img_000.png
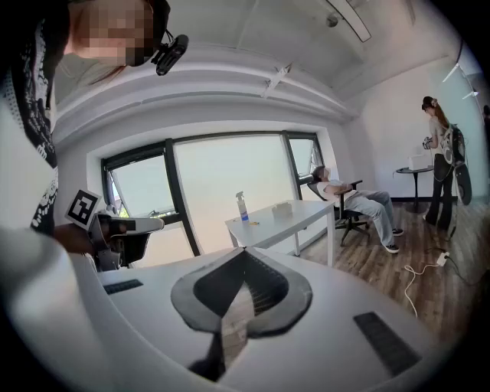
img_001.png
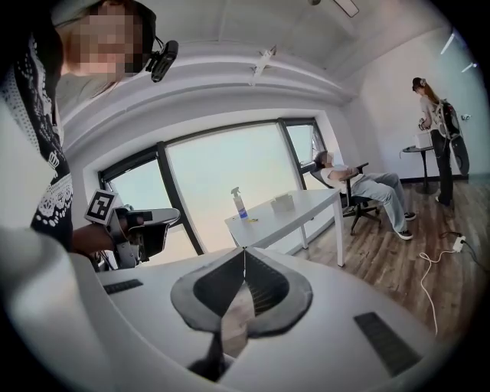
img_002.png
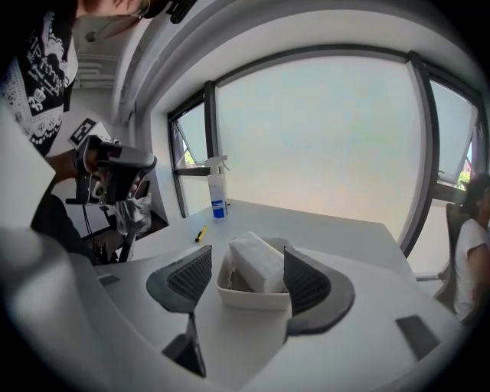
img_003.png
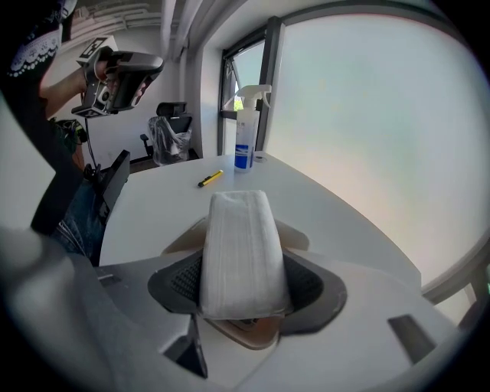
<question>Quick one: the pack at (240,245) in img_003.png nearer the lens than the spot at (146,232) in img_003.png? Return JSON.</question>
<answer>{"result": true}</answer>
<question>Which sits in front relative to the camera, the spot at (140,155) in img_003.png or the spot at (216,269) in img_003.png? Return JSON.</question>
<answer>{"result": "spot at (216,269) in img_003.png"}</answer>
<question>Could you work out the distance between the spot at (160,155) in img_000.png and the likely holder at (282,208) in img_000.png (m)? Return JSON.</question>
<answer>{"result_m": 1.38}</answer>
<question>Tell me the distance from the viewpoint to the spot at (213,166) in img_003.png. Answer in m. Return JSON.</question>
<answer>{"result_m": 0.38}</answer>
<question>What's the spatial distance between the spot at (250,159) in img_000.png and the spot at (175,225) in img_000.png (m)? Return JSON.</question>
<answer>{"result_m": 1.25}</answer>
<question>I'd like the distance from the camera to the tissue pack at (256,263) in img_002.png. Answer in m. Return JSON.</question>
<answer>{"result_m": 0.14}</answer>
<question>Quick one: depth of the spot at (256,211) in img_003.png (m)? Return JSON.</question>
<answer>{"result_m": 0.10}</answer>
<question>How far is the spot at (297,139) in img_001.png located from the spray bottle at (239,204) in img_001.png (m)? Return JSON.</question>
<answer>{"result_m": 1.72}</answer>
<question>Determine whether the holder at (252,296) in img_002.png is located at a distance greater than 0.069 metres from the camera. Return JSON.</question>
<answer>{"result": true}</answer>
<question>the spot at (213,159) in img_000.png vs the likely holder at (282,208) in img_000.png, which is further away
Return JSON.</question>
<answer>{"result": "spot at (213,159) in img_000.png"}</answer>
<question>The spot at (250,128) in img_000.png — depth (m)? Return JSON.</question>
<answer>{"result_m": 1.41}</answer>
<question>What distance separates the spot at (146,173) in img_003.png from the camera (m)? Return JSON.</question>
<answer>{"result_m": 0.32}</answer>
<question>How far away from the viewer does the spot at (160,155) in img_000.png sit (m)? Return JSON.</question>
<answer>{"result_m": 1.11}</answer>
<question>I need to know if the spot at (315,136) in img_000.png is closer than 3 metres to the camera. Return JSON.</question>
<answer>{"result": true}</answer>
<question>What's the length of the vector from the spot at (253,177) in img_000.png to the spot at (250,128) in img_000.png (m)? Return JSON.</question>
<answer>{"result_m": 0.66}</answer>
